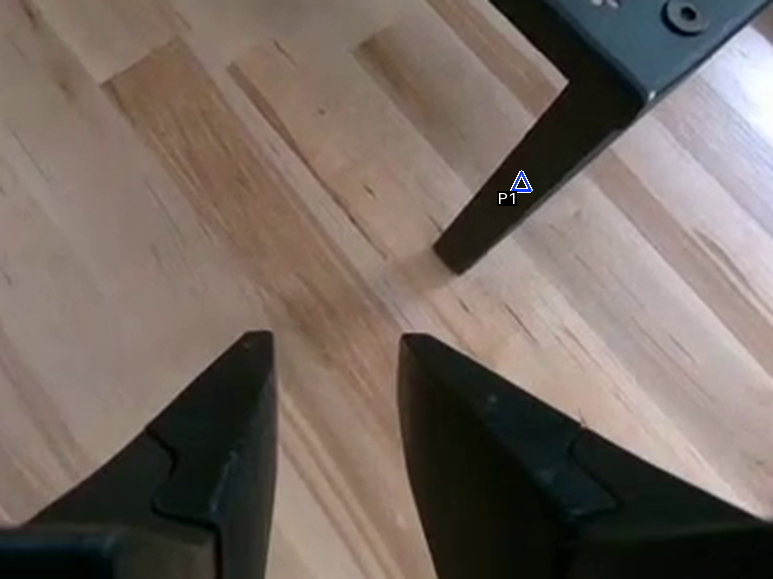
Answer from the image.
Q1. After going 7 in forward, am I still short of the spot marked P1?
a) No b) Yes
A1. a

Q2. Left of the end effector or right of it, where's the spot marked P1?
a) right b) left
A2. a

